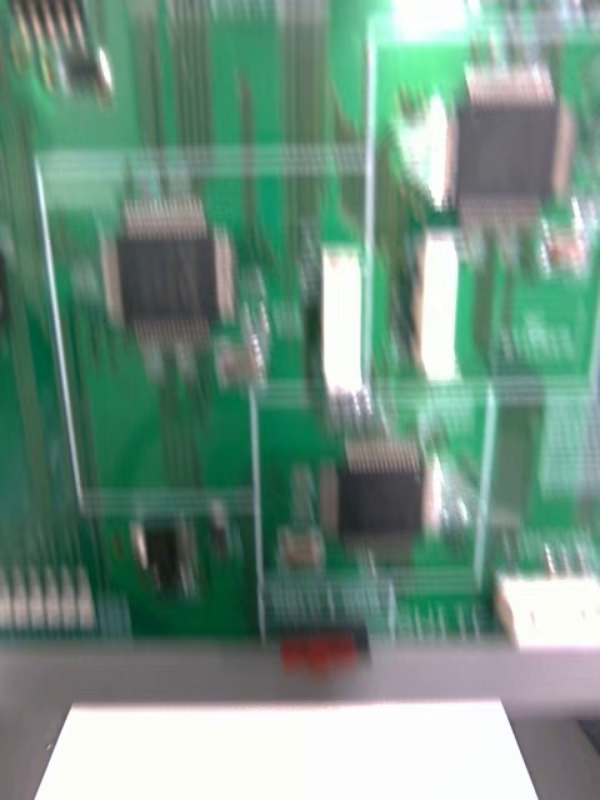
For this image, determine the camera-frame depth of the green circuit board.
Roughly 52 mm.
